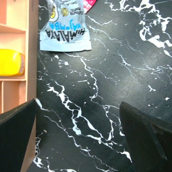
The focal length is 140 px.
- Tell me the along-axis distance from the gripper's tips to the grey-blue packet located at (65, 27).
- 14.7 cm
- Can you confirm the grey-blue packet located at (65, 27) lies to the right of the end effector?
- no
